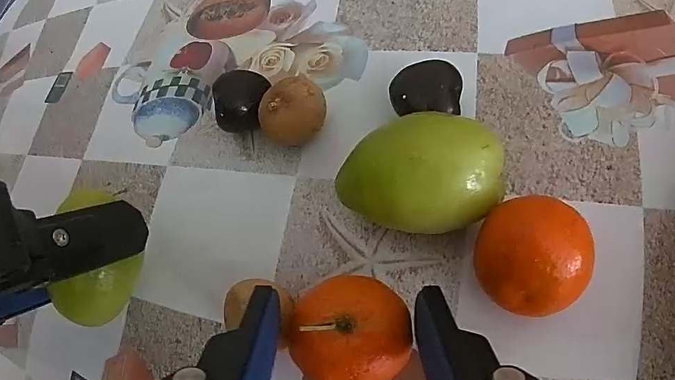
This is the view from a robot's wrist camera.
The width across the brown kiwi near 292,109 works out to 27 millimeters.
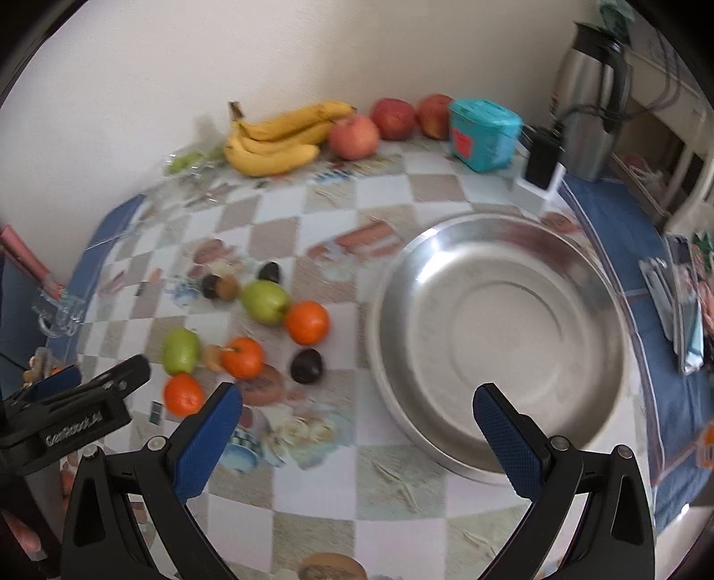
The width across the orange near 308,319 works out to 35 millimeters.
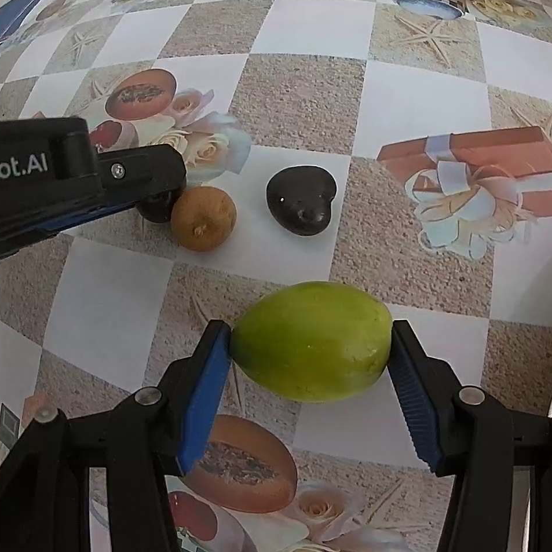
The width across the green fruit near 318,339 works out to 49 millimeters.
